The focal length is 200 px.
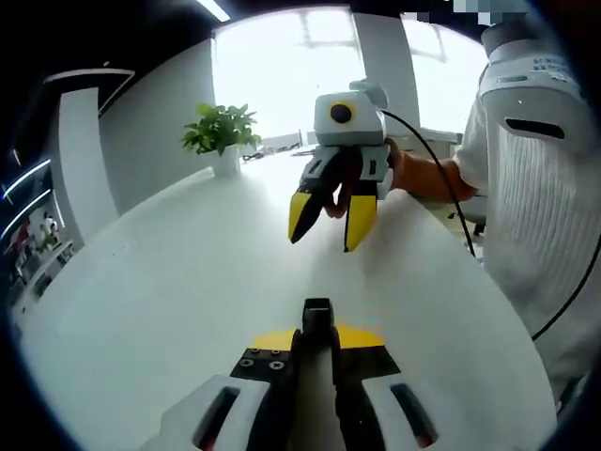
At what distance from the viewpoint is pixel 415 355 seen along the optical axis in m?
0.099

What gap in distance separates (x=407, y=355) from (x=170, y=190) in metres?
1.151

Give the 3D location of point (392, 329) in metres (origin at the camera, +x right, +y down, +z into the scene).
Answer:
(0.059, 0.065, 0.121)

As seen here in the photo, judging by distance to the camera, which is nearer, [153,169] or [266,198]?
[266,198]

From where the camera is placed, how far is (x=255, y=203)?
387 mm

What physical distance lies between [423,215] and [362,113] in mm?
169

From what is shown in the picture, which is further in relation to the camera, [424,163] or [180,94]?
[180,94]

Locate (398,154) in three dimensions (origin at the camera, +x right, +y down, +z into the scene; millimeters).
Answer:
(118, -109, 229)

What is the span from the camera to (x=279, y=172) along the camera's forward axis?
0.647 metres

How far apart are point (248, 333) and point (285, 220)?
19.1 centimetres

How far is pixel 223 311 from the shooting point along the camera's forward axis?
0.154 m

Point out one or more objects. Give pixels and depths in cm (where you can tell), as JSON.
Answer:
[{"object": "potted plant", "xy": [221, 136], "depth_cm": 68.8}, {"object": "black cable", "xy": [450, 188]}, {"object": "white worktop", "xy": [169, 282], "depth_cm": 19.5}, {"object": "white short-sleeved shirt", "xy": [540, 168]}]

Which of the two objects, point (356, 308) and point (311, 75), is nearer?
point (356, 308)

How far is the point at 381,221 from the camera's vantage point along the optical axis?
0.258 m

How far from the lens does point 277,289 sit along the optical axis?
17.3 cm

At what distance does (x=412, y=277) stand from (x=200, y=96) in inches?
100.30

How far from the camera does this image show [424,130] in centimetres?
176.9

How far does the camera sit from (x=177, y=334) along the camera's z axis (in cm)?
13.1
